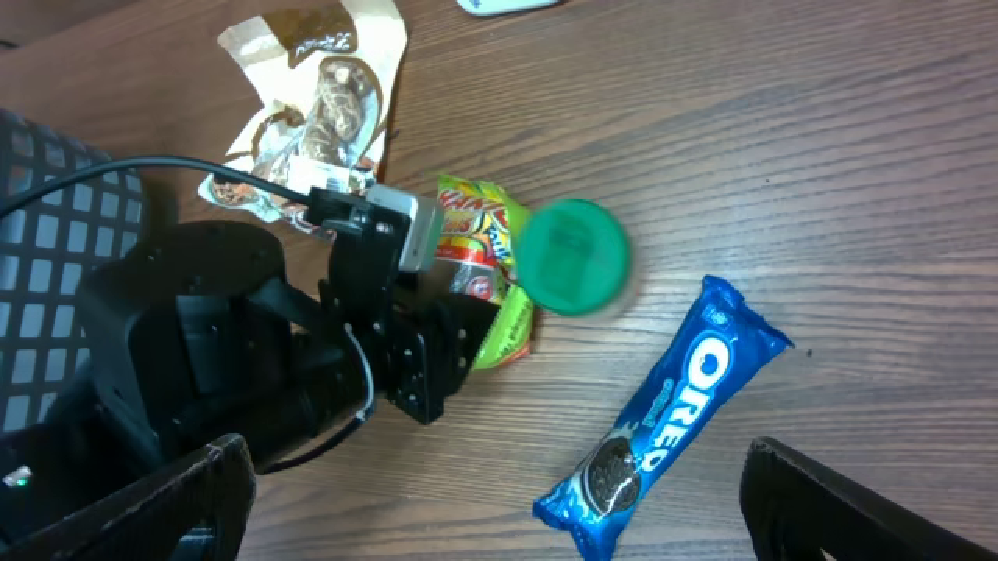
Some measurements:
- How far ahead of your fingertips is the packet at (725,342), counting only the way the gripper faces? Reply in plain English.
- Close to 17.7 centimetres.
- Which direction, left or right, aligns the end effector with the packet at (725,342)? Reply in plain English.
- Right, judging by the image.
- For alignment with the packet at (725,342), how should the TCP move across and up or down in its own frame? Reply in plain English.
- Shift 13.1 centimetres to the right and 8.2 centimetres down.
